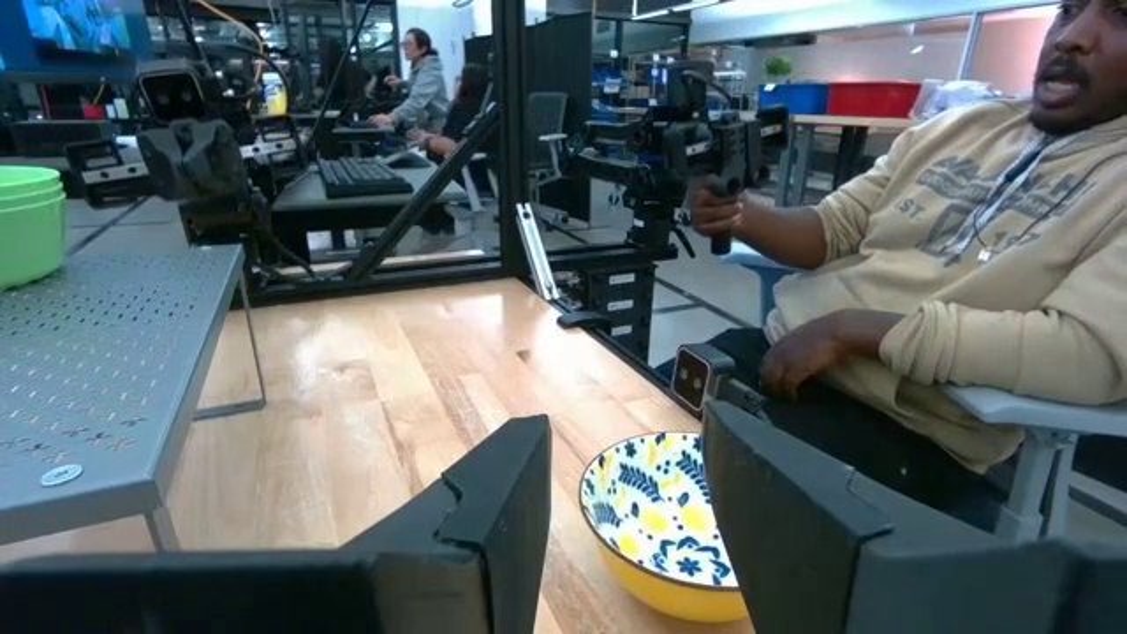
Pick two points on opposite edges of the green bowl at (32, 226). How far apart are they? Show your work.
Actual size: about 4.5 cm
Edge pixels: (32, 205), (32, 280)
Size in the image = 280 - 205 = 75 px
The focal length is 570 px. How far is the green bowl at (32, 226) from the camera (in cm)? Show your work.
Depth = focal length * actual size / size in the image = 570 * 4.5 / 75 = 34.2 cm
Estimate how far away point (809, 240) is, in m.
0.719
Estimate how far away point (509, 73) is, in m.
0.738
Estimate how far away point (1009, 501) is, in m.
0.548
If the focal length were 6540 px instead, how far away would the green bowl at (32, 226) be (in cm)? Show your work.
Depth = focal length * actual size / size in the image = 6540 * 4.5 / 75 = 392.4 cm
